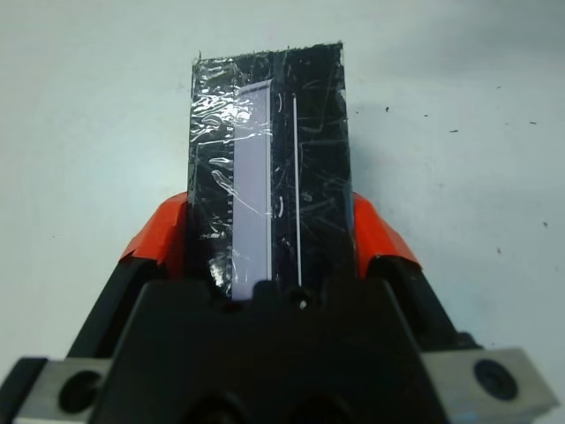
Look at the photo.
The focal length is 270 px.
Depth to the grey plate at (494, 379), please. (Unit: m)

0.047

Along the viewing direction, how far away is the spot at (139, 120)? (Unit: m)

0.184

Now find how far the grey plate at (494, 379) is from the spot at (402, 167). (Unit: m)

0.126

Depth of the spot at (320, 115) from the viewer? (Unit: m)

0.102

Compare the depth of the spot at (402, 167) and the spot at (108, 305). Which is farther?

spot at (402, 167)

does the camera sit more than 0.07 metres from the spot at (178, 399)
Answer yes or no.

No

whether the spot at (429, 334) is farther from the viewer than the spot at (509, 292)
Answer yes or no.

No

